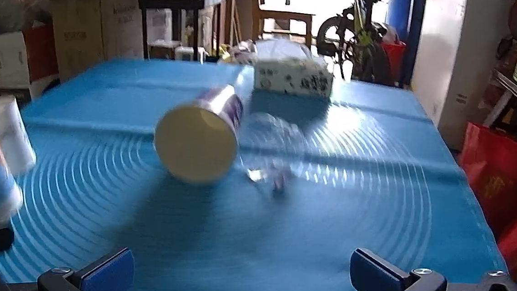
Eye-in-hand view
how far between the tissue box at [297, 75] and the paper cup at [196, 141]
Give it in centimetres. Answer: 27.8 centimetres
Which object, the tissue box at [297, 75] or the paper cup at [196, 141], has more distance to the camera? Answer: The tissue box
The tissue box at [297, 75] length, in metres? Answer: 0.127 metres
